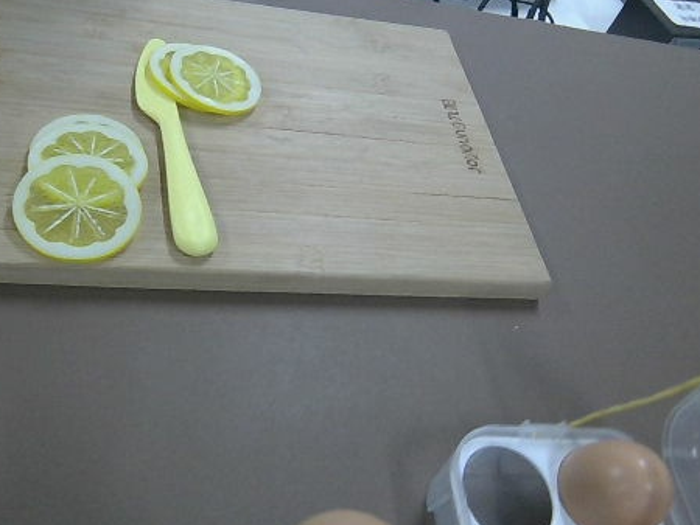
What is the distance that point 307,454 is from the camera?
325 millimetres

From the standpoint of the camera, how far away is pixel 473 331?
1.313 feet

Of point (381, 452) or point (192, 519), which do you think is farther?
point (381, 452)

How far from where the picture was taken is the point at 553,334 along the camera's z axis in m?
0.417

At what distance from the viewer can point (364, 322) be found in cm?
38.2

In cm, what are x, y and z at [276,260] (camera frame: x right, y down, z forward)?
(-3.8, -0.1, 36.9)

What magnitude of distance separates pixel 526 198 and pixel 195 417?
0.273 metres

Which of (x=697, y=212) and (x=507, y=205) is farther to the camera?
(x=697, y=212)

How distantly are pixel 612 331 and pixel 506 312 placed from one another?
0.219 feet

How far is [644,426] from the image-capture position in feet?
1.296

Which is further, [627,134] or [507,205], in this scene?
[627,134]

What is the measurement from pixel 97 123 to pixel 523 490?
0.917ft

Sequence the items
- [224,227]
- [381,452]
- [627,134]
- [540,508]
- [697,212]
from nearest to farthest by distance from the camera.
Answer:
[540,508] → [381,452] → [224,227] → [697,212] → [627,134]

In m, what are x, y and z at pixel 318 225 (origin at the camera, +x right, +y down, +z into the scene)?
(-0.017, -0.020, 0.392)

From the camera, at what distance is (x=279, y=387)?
34.2cm

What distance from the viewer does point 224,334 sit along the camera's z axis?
1.152ft

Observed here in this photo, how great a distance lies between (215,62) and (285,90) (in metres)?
0.047

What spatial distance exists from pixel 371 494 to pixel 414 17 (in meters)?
0.403

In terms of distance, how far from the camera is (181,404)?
32.2cm

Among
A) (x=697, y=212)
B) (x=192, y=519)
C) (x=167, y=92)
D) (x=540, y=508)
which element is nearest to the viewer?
(x=192, y=519)

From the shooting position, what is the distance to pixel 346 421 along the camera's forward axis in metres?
0.342

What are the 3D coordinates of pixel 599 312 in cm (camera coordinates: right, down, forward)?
(14.7, 3.0, 44.0)

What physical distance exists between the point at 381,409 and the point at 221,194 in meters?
0.140
